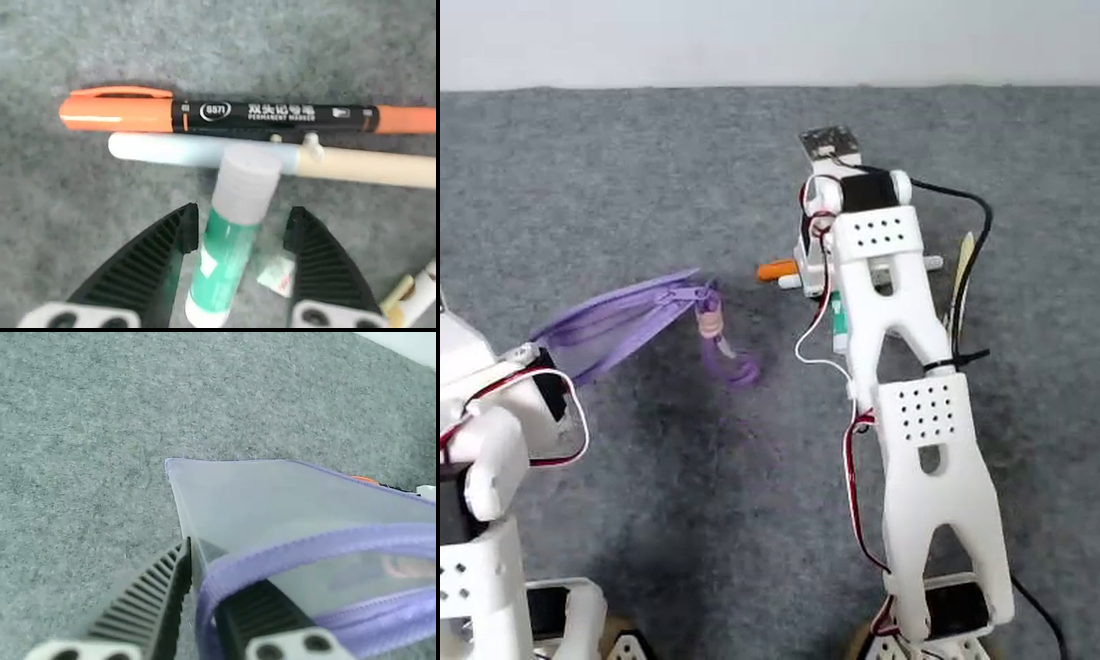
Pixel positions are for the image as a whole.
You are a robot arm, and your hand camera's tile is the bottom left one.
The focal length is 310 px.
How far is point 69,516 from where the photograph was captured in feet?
0.851

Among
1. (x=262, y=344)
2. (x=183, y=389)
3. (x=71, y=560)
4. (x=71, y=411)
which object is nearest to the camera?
(x=71, y=560)

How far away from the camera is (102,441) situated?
0.285 m

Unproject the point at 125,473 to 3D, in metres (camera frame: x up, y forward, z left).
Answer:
(0.021, 0.280, 0.083)

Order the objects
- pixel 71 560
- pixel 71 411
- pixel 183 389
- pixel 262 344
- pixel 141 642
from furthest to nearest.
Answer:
pixel 262 344 → pixel 183 389 → pixel 71 411 → pixel 71 560 → pixel 141 642

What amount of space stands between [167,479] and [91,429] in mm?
84

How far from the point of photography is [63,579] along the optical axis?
0.244m

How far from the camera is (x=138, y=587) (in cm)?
9.9

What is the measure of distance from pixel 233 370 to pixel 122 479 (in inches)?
6.90

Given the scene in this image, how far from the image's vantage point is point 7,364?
287 mm

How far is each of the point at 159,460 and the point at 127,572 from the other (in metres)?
0.106

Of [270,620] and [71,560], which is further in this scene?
[71,560]

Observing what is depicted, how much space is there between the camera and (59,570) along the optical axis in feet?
0.804

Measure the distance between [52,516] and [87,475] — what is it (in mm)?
44

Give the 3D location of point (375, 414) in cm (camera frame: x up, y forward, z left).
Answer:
(9.7, 37.0, -19.0)

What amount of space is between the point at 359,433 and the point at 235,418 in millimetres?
148

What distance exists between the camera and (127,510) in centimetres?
27.1

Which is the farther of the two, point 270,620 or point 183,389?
point 183,389

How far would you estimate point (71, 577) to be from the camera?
0.805 ft

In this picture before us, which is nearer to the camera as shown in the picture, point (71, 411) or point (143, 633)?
point (143, 633)

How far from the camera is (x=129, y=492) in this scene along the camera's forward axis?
276 millimetres

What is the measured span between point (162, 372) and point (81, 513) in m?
0.165

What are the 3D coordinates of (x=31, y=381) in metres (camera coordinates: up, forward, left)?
(0.108, 0.287, 0.173)
